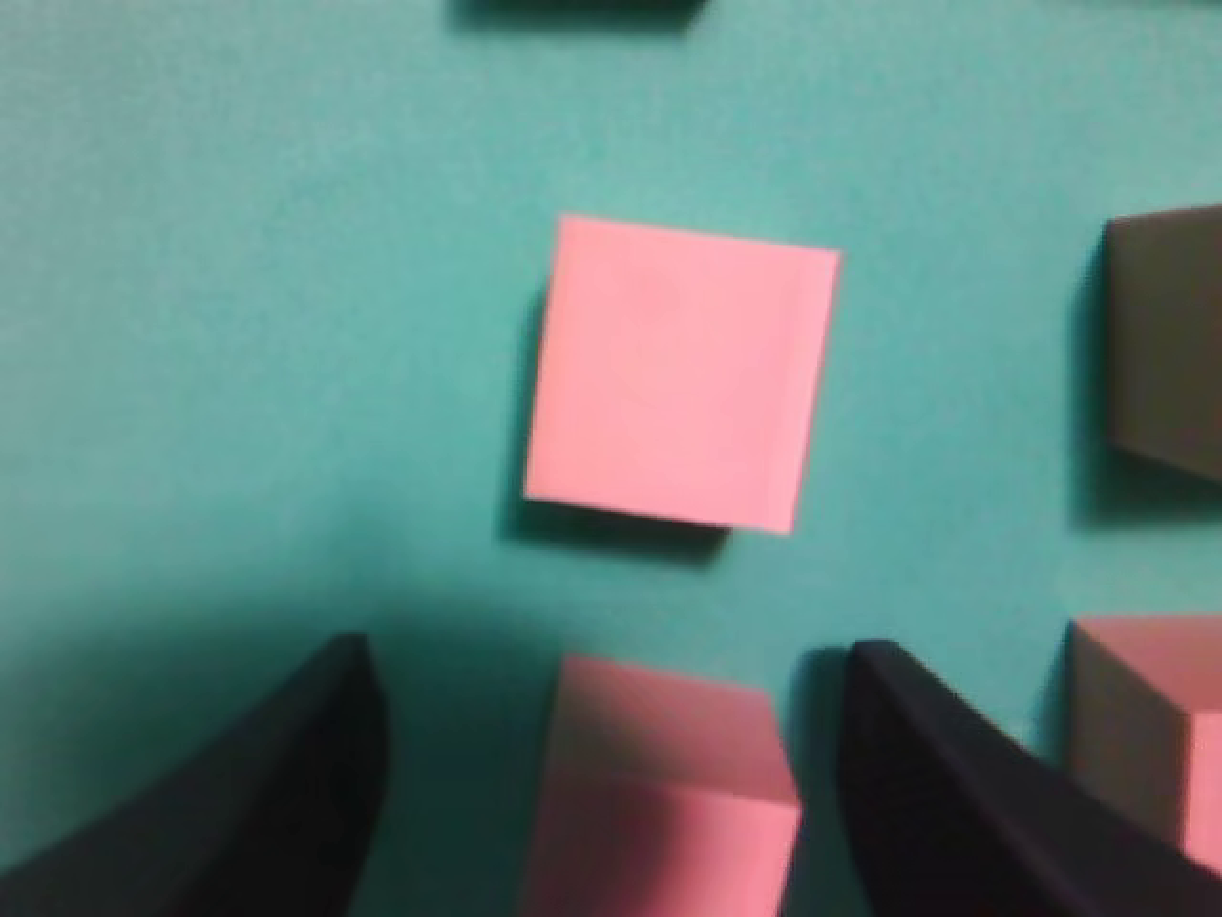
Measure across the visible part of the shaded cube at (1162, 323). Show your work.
Real size ≈ 3.0 cm
Endpoints: (1162, 213), (1162, 461)
Apparent size = 461 - 213 = 248 px
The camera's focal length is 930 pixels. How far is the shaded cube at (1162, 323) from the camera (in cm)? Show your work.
Depth = focal length · real size / apparent size = 930 · 3.0 / 248 = 11.2 cm
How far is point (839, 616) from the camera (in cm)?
13.6
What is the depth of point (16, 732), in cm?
14.0
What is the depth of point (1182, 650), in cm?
12.2
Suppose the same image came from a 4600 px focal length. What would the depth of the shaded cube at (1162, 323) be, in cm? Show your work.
Depth = focal length · real size / apparent size = 4600 · 3.0 / 248 = 55.6 cm
